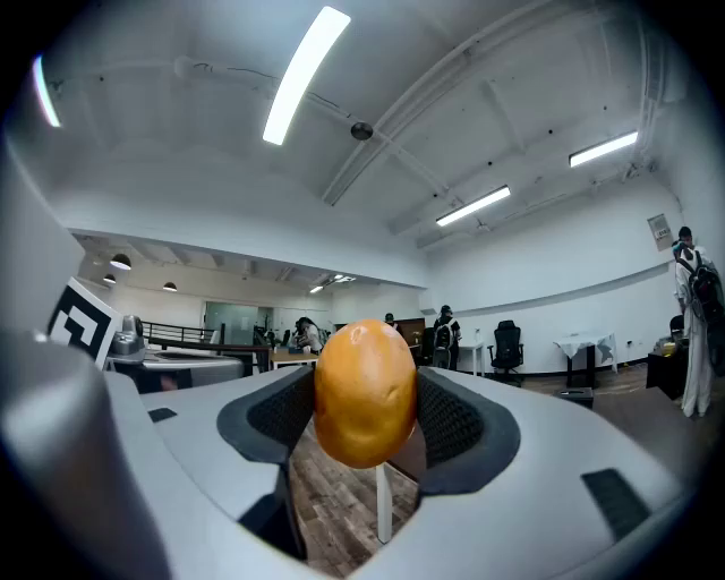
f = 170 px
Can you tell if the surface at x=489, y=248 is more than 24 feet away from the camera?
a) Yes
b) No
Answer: b) No
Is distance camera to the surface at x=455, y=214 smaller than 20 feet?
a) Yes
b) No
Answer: a) Yes
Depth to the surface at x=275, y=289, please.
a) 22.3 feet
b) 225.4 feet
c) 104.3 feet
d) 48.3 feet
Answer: a) 22.3 feet
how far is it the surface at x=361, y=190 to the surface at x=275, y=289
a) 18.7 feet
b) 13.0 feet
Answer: a) 18.7 feet
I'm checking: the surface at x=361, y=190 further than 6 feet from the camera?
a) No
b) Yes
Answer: b) Yes
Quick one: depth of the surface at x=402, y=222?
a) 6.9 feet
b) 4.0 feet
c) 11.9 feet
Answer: c) 11.9 feet
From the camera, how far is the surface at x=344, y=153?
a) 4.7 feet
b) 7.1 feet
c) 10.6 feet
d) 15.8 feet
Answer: b) 7.1 feet
